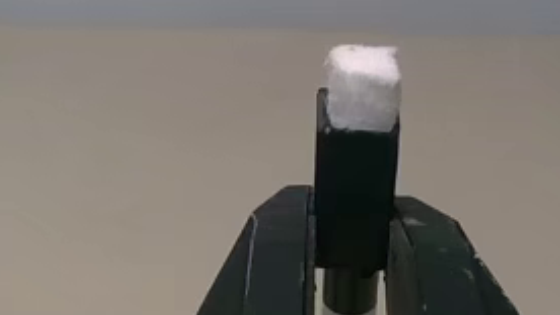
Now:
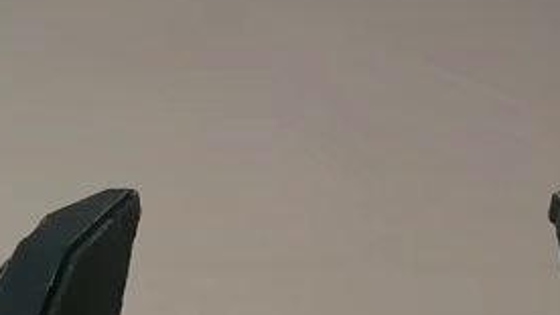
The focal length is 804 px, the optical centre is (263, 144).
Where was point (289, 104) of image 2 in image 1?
hidden
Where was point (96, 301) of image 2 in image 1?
on the gripper
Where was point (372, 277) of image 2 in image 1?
out of view
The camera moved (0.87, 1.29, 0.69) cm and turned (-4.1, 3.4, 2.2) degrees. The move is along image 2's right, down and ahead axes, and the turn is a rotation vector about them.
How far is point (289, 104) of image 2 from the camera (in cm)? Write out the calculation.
Match in image 1: hidden, so can't triangulate
Depth by eye ≈ 64.3 cm
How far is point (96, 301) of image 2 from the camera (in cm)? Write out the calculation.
Match in image 1: it moves with the camera, so can't triangulate
Depth by eye ≈ 10.6 cm
